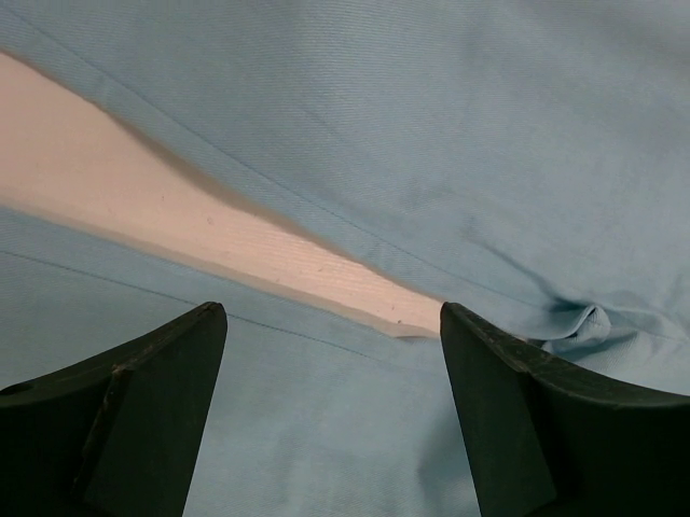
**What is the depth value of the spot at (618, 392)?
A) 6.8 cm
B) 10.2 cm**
A

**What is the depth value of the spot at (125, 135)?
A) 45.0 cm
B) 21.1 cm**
B

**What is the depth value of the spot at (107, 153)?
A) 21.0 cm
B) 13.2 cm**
A

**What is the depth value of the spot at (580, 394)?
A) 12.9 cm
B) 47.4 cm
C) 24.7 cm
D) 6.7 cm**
D

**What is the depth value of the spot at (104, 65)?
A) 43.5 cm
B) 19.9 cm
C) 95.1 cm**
B

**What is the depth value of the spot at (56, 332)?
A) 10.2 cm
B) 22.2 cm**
B

